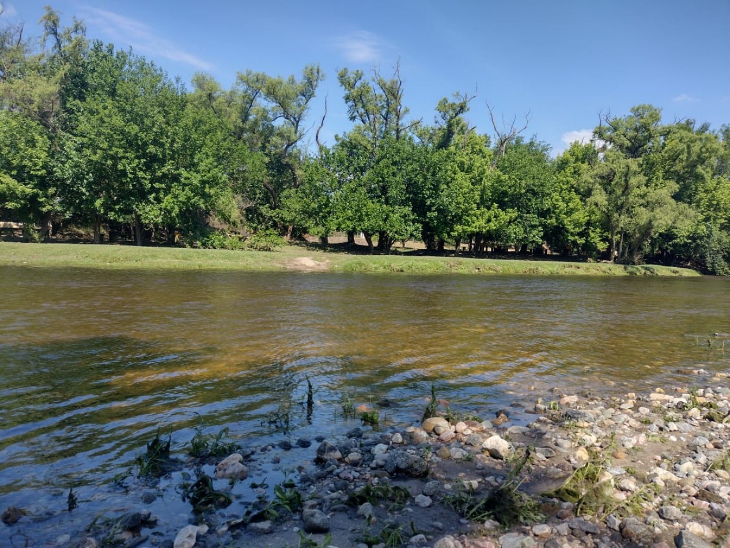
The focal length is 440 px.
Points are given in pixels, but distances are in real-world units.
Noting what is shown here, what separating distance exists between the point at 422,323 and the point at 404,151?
1463 inches

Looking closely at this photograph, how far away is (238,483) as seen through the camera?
5262mm

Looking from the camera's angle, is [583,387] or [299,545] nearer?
[299,545]

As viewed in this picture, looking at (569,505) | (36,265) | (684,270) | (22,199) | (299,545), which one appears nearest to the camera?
(299,545)

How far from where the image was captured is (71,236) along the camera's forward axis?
165 feet

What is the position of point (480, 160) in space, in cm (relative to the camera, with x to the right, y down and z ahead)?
(1419, -1394, 5447)

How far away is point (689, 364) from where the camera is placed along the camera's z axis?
39.0 ft

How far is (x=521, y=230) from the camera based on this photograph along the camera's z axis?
52844 mm

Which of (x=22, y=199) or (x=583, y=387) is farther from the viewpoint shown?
(x=22, y=199)

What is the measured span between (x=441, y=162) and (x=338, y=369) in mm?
43927

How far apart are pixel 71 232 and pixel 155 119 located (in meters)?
20.2

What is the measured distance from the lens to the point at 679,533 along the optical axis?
412 cm

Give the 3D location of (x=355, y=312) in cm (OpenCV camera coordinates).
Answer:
(-41, 160, 1842)

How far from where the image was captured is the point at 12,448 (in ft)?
19.5

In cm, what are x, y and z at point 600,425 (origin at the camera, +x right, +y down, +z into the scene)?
(385, 248, 722)

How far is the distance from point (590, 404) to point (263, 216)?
53198mm

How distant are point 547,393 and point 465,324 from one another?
751 cm

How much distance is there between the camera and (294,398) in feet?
27.6

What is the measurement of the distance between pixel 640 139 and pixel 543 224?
56.2ft

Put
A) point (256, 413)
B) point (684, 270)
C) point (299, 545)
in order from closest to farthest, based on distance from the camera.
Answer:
point (299, 545) < point (256, 413) < point (684, 270)

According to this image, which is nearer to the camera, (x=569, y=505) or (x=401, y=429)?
(x=569, y=505)

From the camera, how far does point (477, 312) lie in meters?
19.7

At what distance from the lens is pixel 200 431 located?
664 cm
